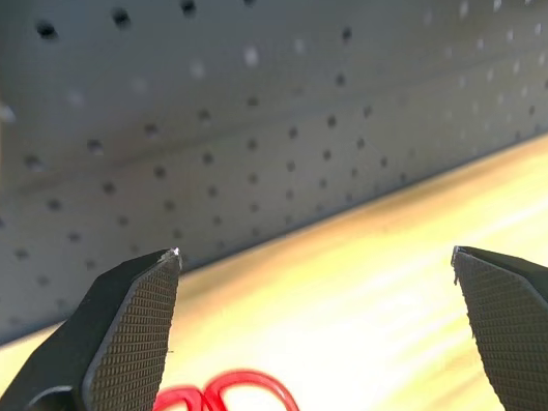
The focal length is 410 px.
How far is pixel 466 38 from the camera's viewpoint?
10.19 inches

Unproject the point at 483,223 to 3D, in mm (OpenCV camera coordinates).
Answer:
(158, 13, 303)

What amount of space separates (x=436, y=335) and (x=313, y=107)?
0.158 metres

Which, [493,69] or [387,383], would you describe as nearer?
[387,383]

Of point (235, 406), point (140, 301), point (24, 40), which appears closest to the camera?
point (140, 301)

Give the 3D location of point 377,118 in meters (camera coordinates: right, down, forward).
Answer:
(0.069, -0.058, 0.272)

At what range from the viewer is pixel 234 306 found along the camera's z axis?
0.836ft

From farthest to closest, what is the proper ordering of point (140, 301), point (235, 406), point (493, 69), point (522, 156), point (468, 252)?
point (522, 156), point (493, 69), point (235, 406), point (468, 252), point (140, 301)

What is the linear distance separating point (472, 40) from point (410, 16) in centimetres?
6.5

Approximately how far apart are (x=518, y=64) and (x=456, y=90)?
6.0cm

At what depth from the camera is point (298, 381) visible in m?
0.226

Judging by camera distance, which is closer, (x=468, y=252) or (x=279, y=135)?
(x=468, y=252)

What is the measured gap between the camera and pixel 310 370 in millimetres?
230

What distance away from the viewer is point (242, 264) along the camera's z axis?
0.275 metres

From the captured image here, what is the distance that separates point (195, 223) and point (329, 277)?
0.095 m

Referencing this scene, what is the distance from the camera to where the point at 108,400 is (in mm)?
61

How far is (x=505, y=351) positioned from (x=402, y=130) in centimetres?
23.4

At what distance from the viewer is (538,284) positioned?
7.3cm

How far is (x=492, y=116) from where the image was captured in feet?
1.104

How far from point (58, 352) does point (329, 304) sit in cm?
21.2

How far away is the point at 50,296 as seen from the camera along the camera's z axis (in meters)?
0.242

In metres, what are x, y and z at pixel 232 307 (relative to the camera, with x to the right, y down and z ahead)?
(-0.026, 0.064, 0.254)
